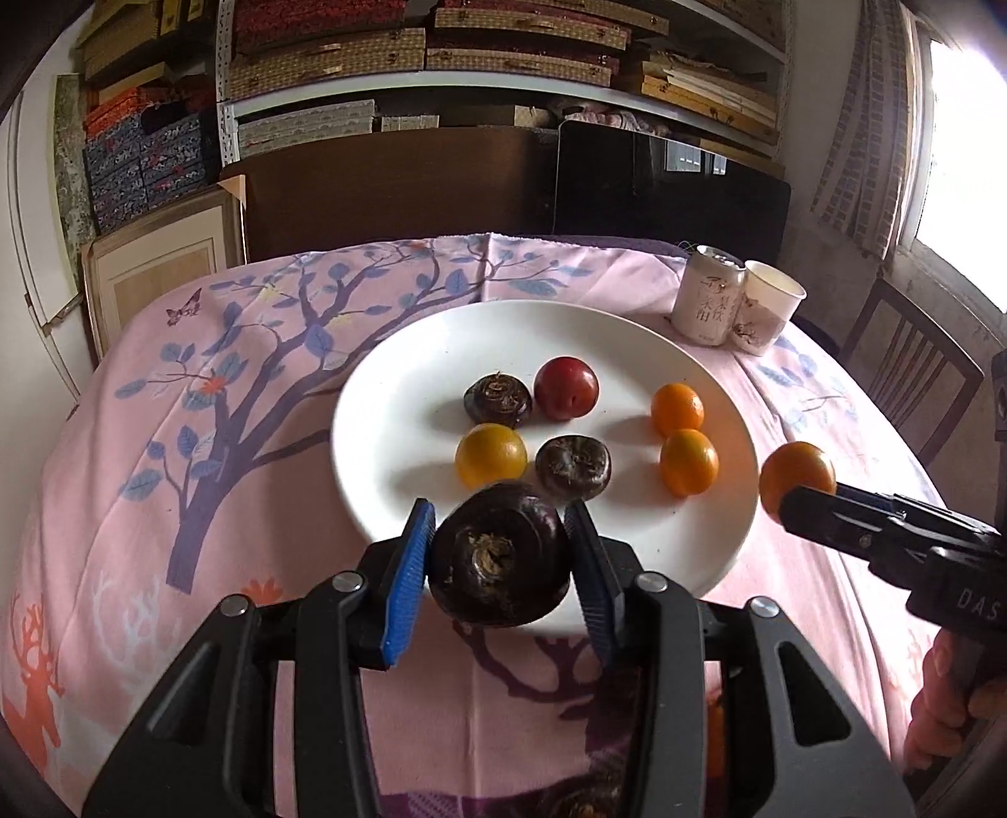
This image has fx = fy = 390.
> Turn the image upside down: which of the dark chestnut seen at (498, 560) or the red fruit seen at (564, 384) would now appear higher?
the dark chestnut
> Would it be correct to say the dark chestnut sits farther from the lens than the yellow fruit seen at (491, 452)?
no
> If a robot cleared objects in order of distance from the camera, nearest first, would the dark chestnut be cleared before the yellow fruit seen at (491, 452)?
yes
